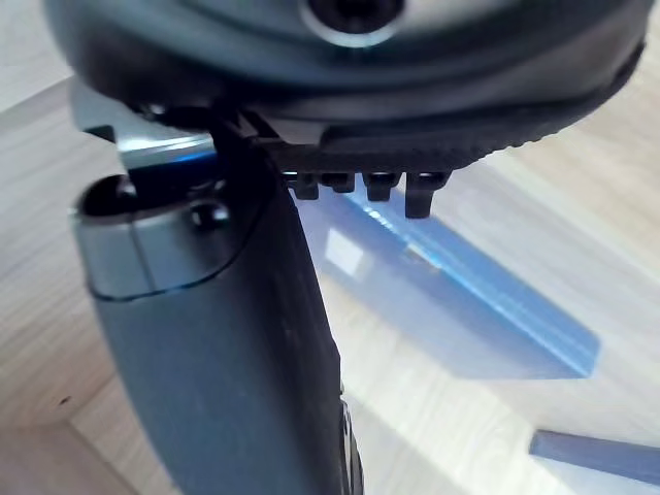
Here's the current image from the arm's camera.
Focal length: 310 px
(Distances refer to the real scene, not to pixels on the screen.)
Straight-line distance, the spot at pixel x=626, y=258 to the spot at pixel x=70, y=327? Roughly is fine. Tell me briefly.
~43 centimeters
From the camera, how far is the spot at pixel x=99, y=440? Roughly is fine. Tell me briefly.
About 39 centimeters from the camera.
Please report the distance between the lens and the spot at pixel x=560, y=217. Roughly is fine. Tell me briefly.
I'd say 19 centimeters.
Quick one: depth of the spot at pixel x=572, y=73? Roughly is fine. Tell me briefly.
5 centimeters, roughly.
How long would a straight line from the spot at pixel x=73, y=441 to the spot at pixel x=572, y=73 be? Roughly is fine. Tell me briefly.
approx 53 centimeters
So is the spot at pixel x=73, y=441 further from the camera than 20 centimeters, would you say? (Y/N)
Y
Which one's further back, the spot at pixel x=70, y=327 or the spot at pixel x=626, y=258? Tell me briefly.
It's the spot at pixel x=70, y=327.
